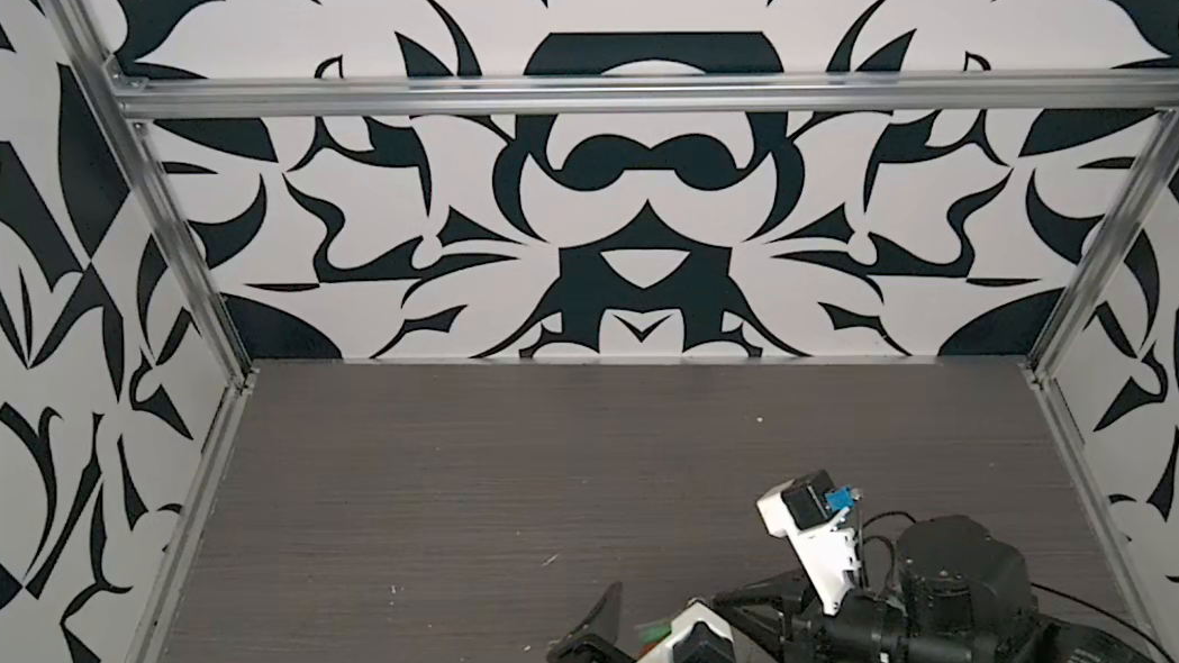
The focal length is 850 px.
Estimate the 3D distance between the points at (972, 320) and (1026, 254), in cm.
11.6
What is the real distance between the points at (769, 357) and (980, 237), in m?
0.33
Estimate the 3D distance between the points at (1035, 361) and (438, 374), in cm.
88.2
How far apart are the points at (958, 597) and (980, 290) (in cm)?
83.1
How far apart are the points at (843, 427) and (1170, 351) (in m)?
0.39
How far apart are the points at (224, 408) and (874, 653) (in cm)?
102.8
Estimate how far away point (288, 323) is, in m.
1.21
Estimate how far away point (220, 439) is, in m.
1.21
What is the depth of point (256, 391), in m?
1.22
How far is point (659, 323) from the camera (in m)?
1.23
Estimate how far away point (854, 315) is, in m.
1.23
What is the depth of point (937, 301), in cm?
120.2
